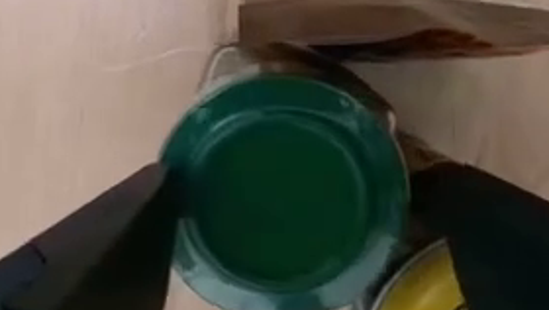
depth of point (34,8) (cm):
20.1
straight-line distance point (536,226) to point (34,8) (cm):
17.2
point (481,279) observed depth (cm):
9.6
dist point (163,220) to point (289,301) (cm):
2.9
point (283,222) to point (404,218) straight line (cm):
2.1
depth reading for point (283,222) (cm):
10.7
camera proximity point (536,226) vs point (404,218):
point (536,226)
